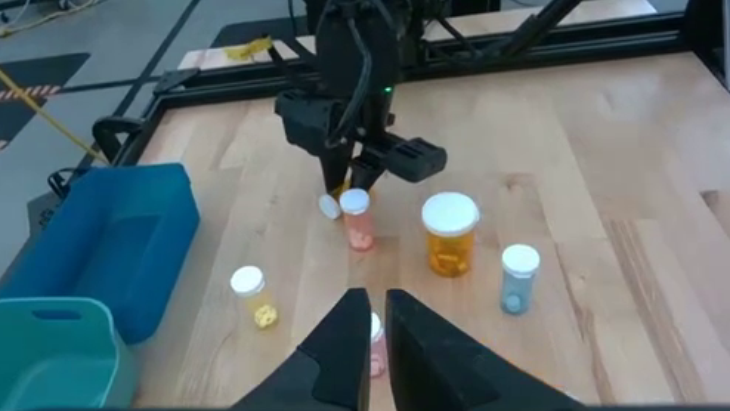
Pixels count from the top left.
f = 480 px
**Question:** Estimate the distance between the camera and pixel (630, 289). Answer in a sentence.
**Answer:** I'd say 40.1 cm.

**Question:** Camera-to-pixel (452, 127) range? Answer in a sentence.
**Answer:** Its depth is about 58.6 cm.

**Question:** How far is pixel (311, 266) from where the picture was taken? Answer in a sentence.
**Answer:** That's 46.1 cm.

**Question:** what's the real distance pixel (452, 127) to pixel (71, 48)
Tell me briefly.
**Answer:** Somewhere around 339.3 cm.

